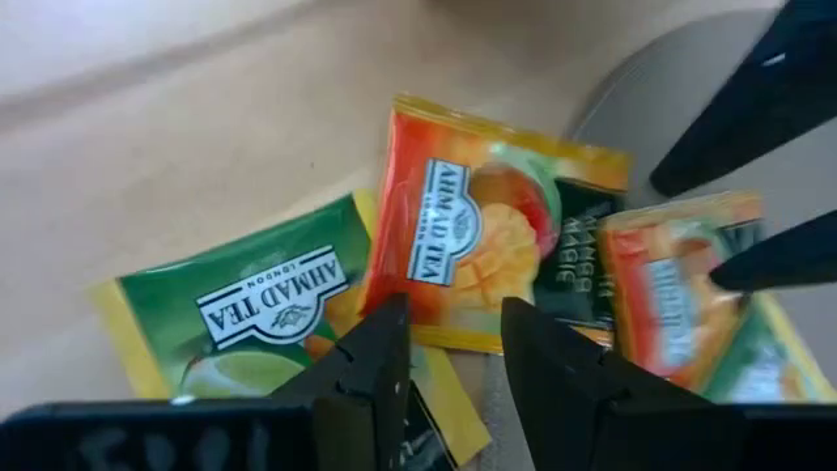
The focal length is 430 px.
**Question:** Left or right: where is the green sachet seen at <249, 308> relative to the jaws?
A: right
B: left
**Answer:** B

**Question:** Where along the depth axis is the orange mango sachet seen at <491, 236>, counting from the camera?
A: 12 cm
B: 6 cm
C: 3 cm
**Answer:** A

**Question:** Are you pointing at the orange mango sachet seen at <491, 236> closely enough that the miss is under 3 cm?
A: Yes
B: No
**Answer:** A

